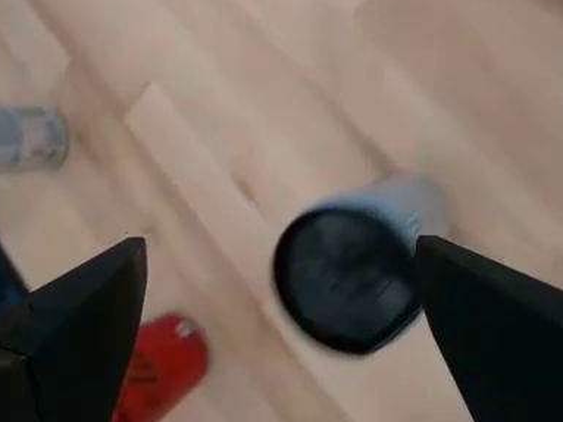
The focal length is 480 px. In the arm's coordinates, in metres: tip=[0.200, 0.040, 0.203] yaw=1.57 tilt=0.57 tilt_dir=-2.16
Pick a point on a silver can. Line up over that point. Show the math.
Silver can: at (353, 271)
Going straight down, the gripper lands at: (363, 213)
Gap right in the image ~ -0.003 m
Gap up in the image ~ -0.020 m
Image right, in the arm's axes = (cos(yaw), sin(yaw)) = (cos(1.57), sin(1.57)) = (0.001, 1.000)
Image up, in the arm's axes = (-sin(yaw), cos(yaw)) = (-1.000, 0.001)
Move = gap right * image right + gap up * image up = -0.003 * (0.001, 1.000) + (-0.020) * (-1.000, 0.001) = (0.020, -0.003) m
Goal = tip + move = (0.200, 0.040) + (0.020, -0.003) = (0.220, 0.037) m
Distance to move = sqrt(0.020**2 + (-0.003)**2) = 0.02022 m
Lined up before moving (within 0.02 m)? 0.02022 >= 0.02, so no
